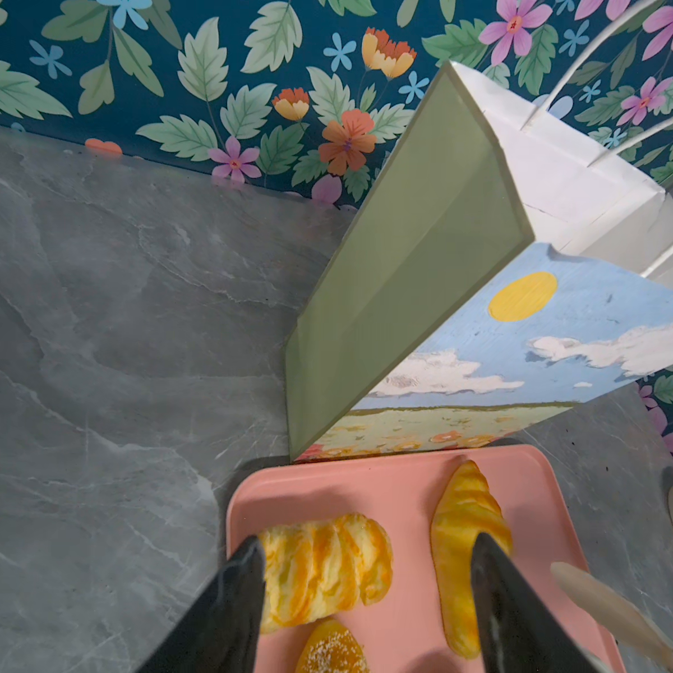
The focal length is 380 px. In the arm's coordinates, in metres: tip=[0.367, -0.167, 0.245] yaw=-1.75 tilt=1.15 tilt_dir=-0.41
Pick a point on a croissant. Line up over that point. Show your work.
Croissant: pixel (327, 559)
Spot straight below the gripper: (210, 608)
Gap right in the picture ≈ 0.063 m
Gap up in the picture ≈ 0.026 m
Picture right, in the arm's axes = (cos(yaw), sin(yaw)) = (cos(-1.75), sin(-1.75)) = (-0.178, -0.984)
Picture up, in the arm's axes = (-sin(yaw), cos(yaw)) = (0.984, -0.178)
Move = gap right * picture right + gap up * picture up = 0.063 * (-0.178, -0.984) + 0.026 * (0.984, -0.178) = (0.014, -0.067) m
New position = tip + move = (0.367, -0.167) + (0.014, -0.067) = (0.381, -0.234) m
Length of the move = sqrt(0.014^2 + (-0.067)^2) = 0.068 m
Lined up before the move (within 0.02 m)? 0.068 >= 0.02, so no
